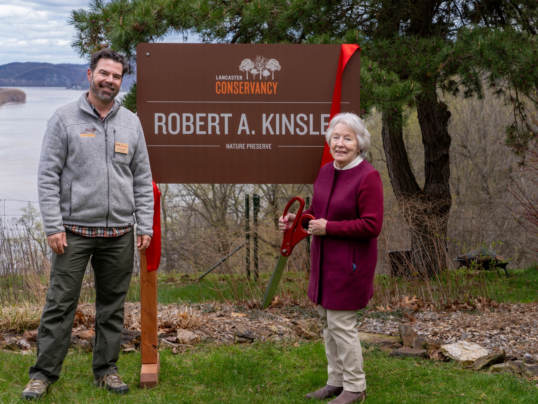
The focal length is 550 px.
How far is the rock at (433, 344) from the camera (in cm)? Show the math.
Edges: (422, 344), (445, 344)
True span ≈ 20.5 cm
Span in pixels = 445 - 422 = 23 px
Distance from the camera = focal length · true span / span in pixels = 550 · 20.5 / 23 = 490.2 cm
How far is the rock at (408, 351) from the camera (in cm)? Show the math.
Edges: (390, 351), (427, 352)
True span ≈ 31.3 cm
Span in pixels = √((427 - 390)² + (352 - 351)²) = 37 px
Distance from the camera = focal length · true span / span in pixels = 550 · 31.3 / 37 = 465.3 cm
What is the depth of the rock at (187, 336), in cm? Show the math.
Edges: (176, 335), (200, 340)
True span ≈ 22.1 cm
Span in pixels = √((200 - 176)² + (340 - 335)²) = 25 px
Distance from the camera = focal length · true span / span in pixels = 550 · 22.1 / 25 = 486.2 cm
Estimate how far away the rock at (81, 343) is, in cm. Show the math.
Edges: (70, 341), (92, 347)
True span ≈ 20.0 cm
Span in pixels = √((92 - 70)² + (347 - 341)²) = 23 px
Distance from the camera = focal length · true span / span in pixels = 550 · 20.0 / 23 = 478.3 cm
